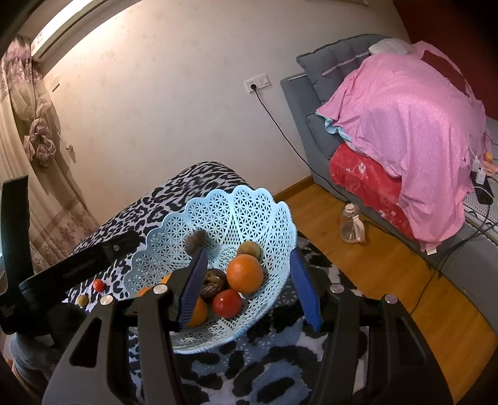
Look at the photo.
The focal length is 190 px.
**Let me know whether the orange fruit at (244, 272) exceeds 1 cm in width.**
yes

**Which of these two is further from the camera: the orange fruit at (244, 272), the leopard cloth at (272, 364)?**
orange fruit

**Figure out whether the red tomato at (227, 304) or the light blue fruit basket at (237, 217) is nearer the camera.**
red tomato

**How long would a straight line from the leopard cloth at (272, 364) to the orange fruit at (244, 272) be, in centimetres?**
9.0

